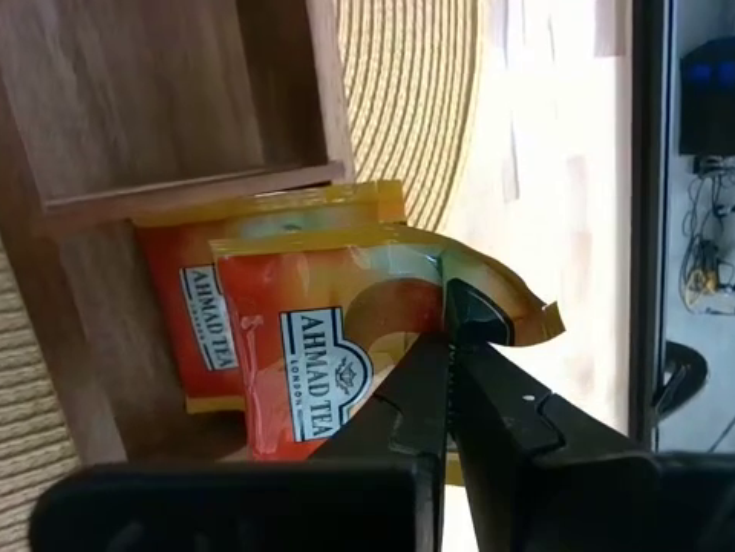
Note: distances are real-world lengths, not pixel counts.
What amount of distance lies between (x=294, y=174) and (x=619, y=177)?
27.4 cm

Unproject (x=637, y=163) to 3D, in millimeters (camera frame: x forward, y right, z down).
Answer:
(328, 187, -78)

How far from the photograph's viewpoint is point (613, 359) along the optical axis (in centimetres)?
35.8

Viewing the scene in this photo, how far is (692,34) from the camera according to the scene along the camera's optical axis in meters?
2.154

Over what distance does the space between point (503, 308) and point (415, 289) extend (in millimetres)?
19

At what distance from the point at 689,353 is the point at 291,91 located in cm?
40.6

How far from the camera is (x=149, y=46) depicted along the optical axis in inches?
5.49

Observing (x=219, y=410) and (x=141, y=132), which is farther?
(x=219, y=410)

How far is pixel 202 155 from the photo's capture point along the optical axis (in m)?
0.153

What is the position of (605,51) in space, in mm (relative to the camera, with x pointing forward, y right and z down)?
(289, 145, -137)

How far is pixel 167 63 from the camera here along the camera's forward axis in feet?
0.468

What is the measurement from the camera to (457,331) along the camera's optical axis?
0.344 ft

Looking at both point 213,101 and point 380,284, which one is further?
point 213,101

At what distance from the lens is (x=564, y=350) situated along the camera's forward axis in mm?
315

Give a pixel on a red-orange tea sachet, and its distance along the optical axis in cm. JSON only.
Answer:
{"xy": [323, 361], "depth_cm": 10.8}

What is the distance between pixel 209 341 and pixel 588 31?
269 mm

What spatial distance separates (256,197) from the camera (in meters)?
0.126
